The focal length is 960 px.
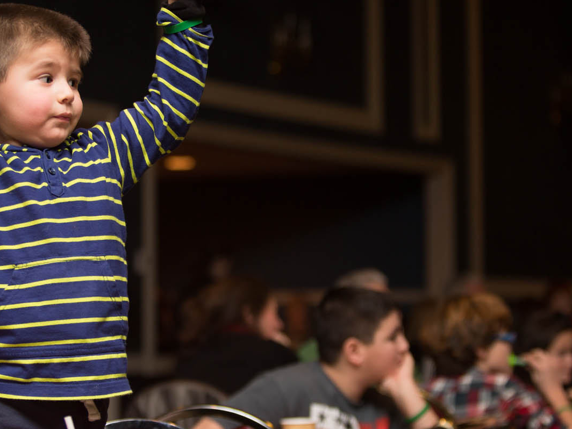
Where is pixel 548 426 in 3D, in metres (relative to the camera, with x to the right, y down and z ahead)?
(0.80, 0.65, 3.05)

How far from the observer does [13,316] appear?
1.32m

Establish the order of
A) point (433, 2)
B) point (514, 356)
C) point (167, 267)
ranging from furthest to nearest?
point (167, 267) → point (433, 2) → point (514, 356)

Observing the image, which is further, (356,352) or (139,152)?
(356,352)

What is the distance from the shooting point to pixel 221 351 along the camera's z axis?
3.83 meters

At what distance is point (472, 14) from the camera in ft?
29.1

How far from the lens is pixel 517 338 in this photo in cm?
337

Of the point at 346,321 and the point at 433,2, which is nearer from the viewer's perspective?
the point at 346,321

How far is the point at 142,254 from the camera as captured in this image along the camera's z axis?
6404 mm

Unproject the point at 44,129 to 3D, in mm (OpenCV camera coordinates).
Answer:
(-364, -127, 1422)

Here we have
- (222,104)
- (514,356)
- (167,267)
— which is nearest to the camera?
(514,356)

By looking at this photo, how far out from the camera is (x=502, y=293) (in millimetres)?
9016

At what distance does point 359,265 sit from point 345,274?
0.74 feet

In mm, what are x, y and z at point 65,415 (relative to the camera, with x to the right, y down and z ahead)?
(-317, 289, 1368)

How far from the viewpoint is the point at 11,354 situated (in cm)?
132

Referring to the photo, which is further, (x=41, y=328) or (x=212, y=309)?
(x=212, y=309)

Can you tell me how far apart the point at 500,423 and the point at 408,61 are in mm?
5834

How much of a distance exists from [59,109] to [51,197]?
139mm

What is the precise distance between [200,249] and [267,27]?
3234 mm

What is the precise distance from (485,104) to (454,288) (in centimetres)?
246

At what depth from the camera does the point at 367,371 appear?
8.73 feet

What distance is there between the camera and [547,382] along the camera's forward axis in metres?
3.22

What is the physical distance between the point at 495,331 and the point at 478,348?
8cm
